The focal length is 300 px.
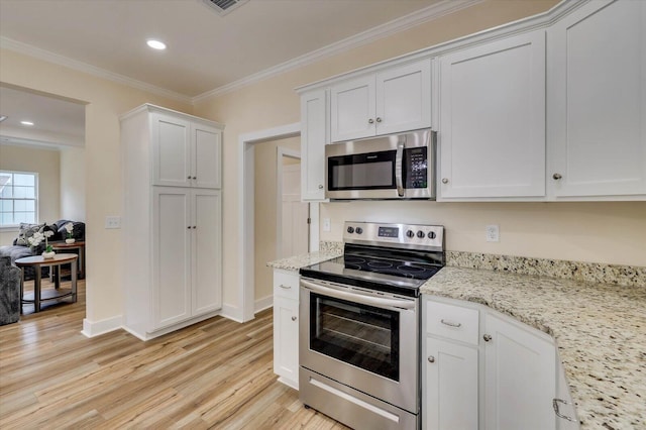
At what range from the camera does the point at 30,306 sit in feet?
12.8

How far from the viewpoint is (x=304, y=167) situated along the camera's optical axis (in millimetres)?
2385

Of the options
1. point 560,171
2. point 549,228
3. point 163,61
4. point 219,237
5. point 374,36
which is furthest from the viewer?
point 219,237

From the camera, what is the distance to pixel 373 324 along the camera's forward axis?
1.70 m

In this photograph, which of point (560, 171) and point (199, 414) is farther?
point (199, 414)

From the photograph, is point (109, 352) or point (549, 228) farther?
point (109, 352)

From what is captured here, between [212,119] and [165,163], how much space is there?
97 cm

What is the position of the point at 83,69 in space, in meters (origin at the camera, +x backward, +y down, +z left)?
(-2.95, -1.45, 2.38)

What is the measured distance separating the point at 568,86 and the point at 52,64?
400 cm

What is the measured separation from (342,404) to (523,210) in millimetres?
1606

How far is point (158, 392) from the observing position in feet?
7.06

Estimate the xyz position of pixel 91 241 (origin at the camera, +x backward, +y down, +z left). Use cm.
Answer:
(-305, 27, 237)

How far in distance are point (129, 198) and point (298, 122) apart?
1.98 metres

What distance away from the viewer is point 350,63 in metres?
2.55

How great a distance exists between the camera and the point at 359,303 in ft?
5.63

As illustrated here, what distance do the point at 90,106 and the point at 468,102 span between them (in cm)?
350

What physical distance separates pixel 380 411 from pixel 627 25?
2.16 m

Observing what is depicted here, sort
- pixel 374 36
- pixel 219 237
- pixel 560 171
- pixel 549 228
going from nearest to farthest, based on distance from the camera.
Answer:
1. pixel 560 171
2. pixel 549 228
3. pixel 374 36
4. pixel 219 237

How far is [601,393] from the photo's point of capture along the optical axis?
0.65 meters

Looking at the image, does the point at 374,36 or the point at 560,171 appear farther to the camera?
the point at 374,36

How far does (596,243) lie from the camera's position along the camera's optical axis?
1.60m

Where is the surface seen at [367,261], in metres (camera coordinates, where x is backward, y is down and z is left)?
(-2.18, 0.34, -0.33)

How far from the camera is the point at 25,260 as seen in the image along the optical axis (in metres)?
3.78
